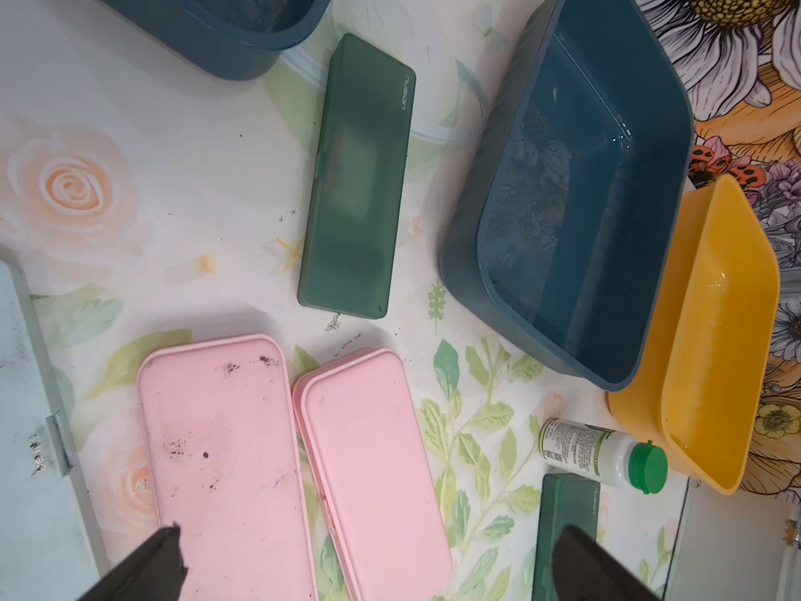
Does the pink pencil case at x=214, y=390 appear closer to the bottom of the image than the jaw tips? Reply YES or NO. NO.
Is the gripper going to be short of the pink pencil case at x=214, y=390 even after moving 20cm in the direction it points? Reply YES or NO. NO.
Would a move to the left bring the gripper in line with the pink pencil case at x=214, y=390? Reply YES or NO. YES.
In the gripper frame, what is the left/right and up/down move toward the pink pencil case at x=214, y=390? Left: 9.6cm, down: 4.7cm.
